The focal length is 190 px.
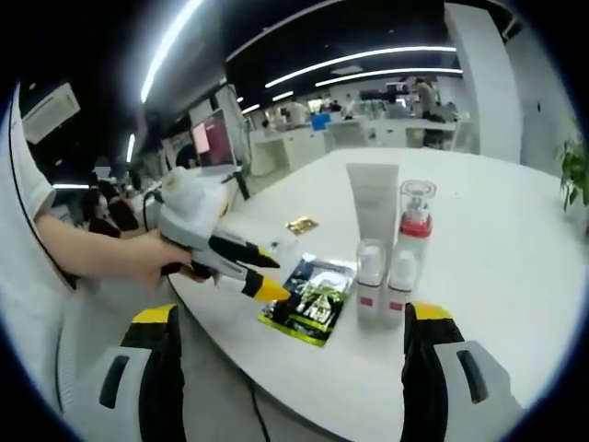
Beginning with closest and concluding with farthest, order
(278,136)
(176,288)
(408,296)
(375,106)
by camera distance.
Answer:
(408,296) < (176,288) < (278,136) < (375,106)

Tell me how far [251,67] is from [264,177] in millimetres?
2890

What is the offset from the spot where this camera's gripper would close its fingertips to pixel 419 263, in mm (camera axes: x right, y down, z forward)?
(121, -12, 39)

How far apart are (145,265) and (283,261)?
0.874 feet

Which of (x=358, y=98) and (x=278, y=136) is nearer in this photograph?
(x=278, y=136)

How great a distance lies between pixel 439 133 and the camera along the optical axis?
1.986 m

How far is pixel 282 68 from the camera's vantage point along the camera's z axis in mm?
3779

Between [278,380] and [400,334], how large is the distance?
0.540 ft

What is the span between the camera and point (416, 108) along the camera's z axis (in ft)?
10.810

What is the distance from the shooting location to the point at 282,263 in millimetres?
383

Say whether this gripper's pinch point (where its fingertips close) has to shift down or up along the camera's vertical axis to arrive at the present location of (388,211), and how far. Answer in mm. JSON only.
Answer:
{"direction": "up", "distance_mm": 67}

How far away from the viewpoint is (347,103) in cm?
431.9

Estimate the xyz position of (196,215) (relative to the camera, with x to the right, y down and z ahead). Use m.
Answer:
(-0.098, -0.007, 0.184)

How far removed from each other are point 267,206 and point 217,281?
476 millimetres

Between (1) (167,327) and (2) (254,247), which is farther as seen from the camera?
(2) (254,247)

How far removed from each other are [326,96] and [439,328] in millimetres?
5640

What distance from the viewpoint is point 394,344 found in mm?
182

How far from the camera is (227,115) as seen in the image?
60.4 cm

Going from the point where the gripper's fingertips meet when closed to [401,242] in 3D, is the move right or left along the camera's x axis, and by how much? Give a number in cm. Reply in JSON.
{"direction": "right", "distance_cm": 11.0}

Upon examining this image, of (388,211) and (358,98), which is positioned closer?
(388,211)

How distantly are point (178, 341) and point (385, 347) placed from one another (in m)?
0.227

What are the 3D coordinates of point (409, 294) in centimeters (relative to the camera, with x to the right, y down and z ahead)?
(12.2, 7.5, 16.5)

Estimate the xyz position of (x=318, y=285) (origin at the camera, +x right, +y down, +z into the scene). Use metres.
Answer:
(0.045, 0.105, 0.305)

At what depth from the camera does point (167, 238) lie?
18.9cm

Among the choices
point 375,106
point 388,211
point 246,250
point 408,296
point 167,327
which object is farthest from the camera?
point 375,106

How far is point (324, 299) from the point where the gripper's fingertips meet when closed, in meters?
0.167

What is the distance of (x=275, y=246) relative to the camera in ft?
1.455
